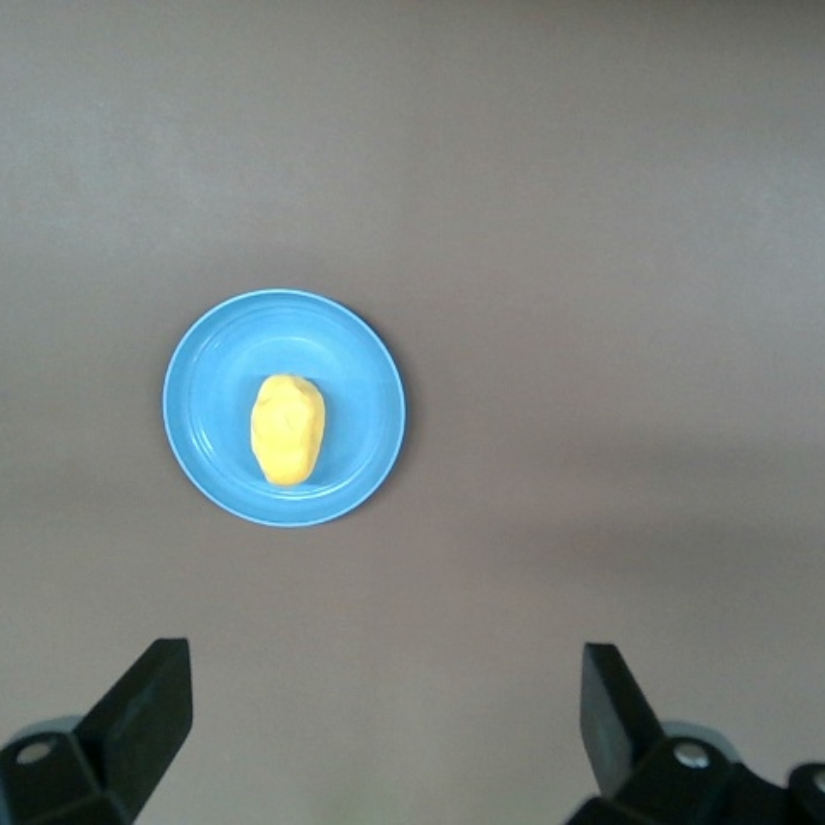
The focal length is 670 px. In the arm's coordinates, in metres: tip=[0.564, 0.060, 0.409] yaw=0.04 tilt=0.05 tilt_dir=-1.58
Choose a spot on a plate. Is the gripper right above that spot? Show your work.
Plate: at (263, 334)
Going straight down, the gripper lands at: (421, 404)
Error right in the picture: about -0.129 m
Error up in the picture: about 0.061 m
Picture right, in the arm's axes = (cos(yaw), sin(yaw)) = (cos(0.04), sin(0.04)) = (0.999, 0.040)
Picture up, in the arm's axes = (-sin(yaw), cos(yaw)) = (-0.040, 0.999)
Move = error right * picture right + error up * picture up = -0.129 * (0.999, 0.040) + 0.061 * (-0.040, 0.999) = (-0.131, 0.056) m
Goal = tip + move = (0.564, 0.060) + (-0.131, 0.056) = (0.433, 0.116) m
Length of the move = sqrt((-0.131)^2 + 0.056^2) = 0.142 m
Lined up (within 0.02 m)? 0.142 >= 0.02, so no
